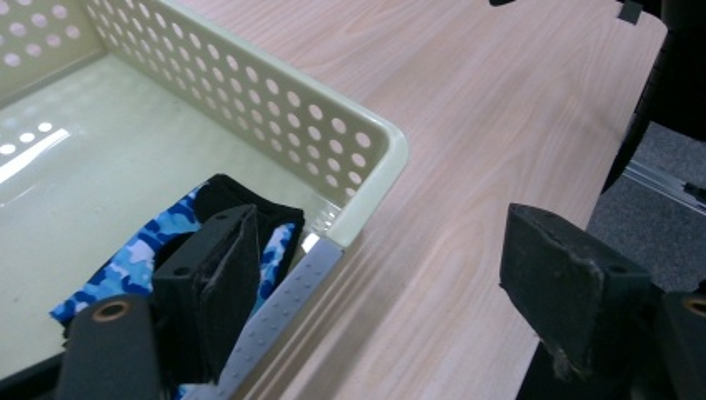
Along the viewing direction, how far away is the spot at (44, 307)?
19.1 centimetres from the camera.
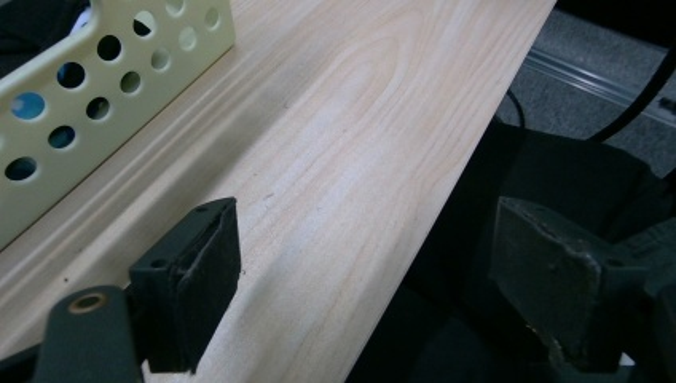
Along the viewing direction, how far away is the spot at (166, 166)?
13.7 centimetres from the camera.
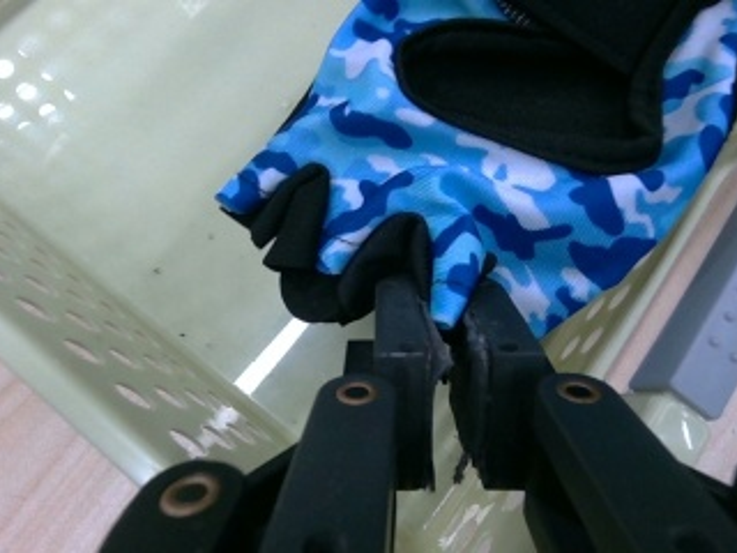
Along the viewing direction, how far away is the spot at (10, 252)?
14.1 centimetres from the camera.
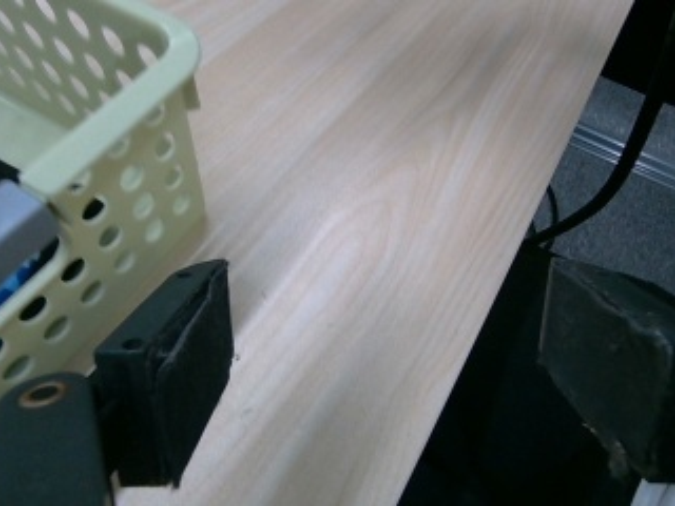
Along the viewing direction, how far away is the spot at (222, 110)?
23.6 centimetres from the camera.
